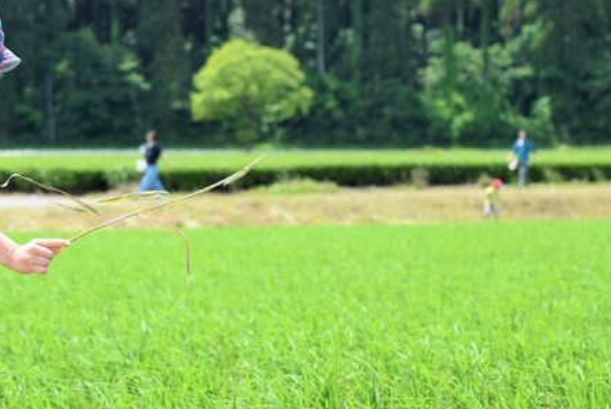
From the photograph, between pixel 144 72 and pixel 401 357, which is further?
pixel 144 72

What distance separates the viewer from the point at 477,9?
71.6 m

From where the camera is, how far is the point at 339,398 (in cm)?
440

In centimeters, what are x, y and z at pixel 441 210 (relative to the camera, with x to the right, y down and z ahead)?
(272, 14, 2447)

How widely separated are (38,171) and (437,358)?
22741 millimetres

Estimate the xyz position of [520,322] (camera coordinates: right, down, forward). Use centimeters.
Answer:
(113, 62, 641)

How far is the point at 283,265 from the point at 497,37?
6092cm

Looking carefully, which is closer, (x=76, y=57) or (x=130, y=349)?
(x=130, y=349)

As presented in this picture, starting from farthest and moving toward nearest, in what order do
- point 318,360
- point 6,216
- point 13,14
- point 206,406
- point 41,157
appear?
point 13,14 → point 41,157 → point 6,216 → point 318,360 → point 206,406

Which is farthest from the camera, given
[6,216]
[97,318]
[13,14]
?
[13,14]

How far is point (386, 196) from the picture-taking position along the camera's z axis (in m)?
25.0

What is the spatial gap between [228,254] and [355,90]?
166 ft

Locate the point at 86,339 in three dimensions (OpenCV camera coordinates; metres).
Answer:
(-1.09, 0.67, 5.87)

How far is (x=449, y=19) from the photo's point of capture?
68.3 metres

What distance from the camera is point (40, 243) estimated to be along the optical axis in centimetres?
314

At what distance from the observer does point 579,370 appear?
470 cm

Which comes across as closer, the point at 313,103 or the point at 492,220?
the point at 492,220

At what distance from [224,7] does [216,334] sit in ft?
213

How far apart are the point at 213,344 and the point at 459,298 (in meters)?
2.40

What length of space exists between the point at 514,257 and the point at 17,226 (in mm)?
11464

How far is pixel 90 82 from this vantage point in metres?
61.7

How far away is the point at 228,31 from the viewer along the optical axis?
69091 mm

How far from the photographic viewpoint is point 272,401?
4.24 m
